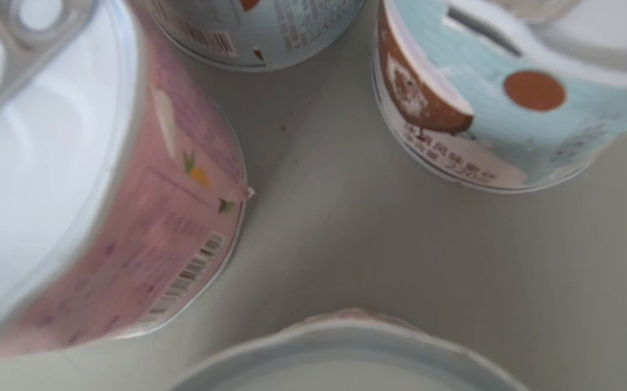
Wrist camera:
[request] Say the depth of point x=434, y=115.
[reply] around 9.4 centimeters
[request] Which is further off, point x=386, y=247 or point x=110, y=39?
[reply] point x=386, y=247
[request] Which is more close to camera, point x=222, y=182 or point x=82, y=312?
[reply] point x=82, y=312
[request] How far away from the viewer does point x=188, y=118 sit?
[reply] around 8.3 centimeters
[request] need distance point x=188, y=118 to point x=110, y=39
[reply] around 1.9 centimeters
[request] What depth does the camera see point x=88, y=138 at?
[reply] around 6.5 centimeters
